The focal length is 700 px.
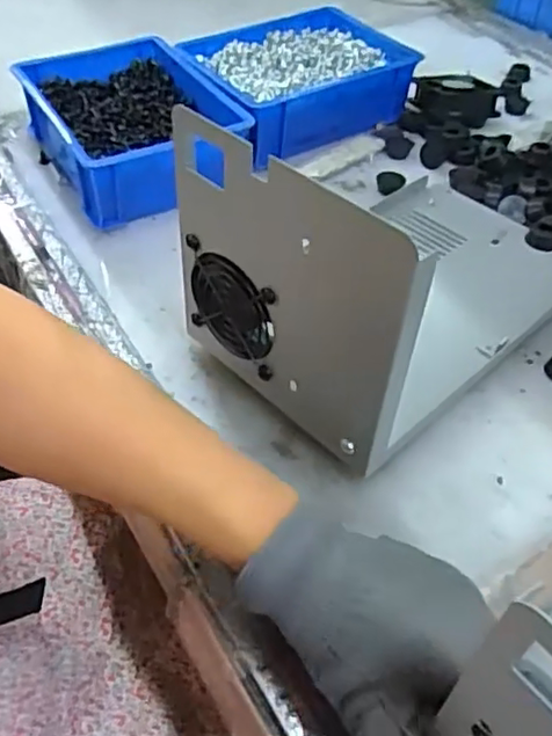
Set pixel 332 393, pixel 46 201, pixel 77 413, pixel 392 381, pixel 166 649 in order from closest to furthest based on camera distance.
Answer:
pixel 77 413 < pixel 392 381 < pixel 332 393 < pixel 166 649 < pixel 46 201

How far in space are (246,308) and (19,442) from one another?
5.51 inches

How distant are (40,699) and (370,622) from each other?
0.243 meters

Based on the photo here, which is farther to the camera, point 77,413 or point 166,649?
point 166,649

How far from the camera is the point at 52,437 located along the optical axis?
31.4cm

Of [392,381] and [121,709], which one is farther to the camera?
[121,709]

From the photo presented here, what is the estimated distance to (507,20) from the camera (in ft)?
2.860

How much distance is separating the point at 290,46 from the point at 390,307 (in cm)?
48.8

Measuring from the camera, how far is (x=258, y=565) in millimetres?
301

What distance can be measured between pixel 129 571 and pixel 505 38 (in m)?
0.746

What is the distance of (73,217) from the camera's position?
56.1cm

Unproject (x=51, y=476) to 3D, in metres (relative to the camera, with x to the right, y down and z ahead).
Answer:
(-0.108, 0.051, 0.331)

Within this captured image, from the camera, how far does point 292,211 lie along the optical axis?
0.318 m

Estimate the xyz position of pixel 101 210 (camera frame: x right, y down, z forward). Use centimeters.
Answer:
(-13.9, -12.6, 54.4)

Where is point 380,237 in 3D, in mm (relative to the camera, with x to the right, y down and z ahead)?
(42, -53, 283)

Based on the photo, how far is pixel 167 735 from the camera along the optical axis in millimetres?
437

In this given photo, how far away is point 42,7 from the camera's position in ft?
2.968

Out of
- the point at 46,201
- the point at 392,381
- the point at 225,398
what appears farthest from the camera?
the point at 46,201

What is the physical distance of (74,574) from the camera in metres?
0.505

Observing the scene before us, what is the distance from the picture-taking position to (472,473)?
41.6 cm

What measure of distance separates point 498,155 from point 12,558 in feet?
1.675

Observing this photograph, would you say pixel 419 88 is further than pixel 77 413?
Yes

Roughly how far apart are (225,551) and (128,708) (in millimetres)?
221
